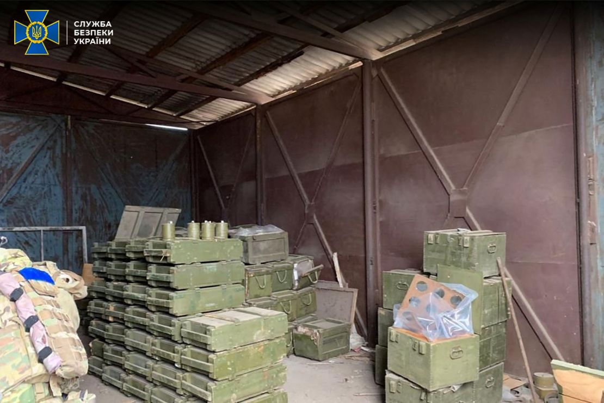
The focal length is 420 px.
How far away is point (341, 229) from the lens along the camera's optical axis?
748 cm

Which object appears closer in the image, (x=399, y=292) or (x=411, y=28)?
(x=399, y=292)

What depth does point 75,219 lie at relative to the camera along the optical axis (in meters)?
10.3

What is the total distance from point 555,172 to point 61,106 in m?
10.5

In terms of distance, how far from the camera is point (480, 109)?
5461 millimetres

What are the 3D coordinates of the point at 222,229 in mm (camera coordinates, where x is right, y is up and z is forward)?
(-995, -346, 5266)

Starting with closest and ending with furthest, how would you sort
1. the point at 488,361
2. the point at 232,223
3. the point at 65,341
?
the point at 65,341 < the point at 488,361 < the point at 232,223

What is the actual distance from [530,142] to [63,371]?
520 cm

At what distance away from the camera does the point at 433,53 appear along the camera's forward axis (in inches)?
236

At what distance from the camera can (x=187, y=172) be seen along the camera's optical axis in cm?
1209

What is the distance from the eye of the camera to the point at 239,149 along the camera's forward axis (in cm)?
1025

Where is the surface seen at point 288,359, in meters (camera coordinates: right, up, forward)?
(-0.21, -2.35, 6.29)

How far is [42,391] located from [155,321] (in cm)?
167

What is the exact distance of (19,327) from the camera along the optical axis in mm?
3129

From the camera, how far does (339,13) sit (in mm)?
6078

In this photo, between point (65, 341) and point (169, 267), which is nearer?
point (65, 341)

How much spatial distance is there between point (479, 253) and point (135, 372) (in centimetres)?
415

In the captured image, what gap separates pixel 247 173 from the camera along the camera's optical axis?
9.98 m

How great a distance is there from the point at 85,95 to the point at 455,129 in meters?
9.14

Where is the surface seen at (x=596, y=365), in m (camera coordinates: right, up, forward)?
(3.05, -1.70, 4.38)

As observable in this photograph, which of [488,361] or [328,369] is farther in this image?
[328,369]

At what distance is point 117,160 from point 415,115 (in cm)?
801

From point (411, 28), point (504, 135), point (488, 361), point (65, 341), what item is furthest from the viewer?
point (411, 28)
